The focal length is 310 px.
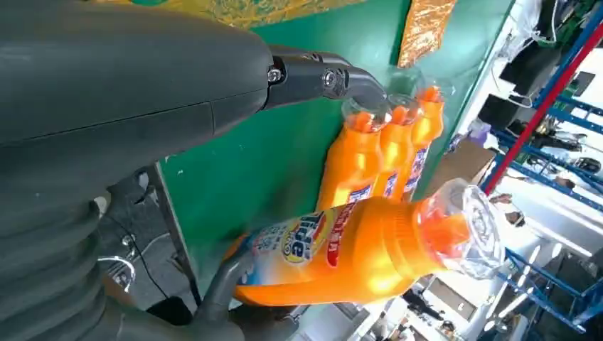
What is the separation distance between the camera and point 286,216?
42.2 centimetres

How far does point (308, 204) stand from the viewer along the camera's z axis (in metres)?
0.454
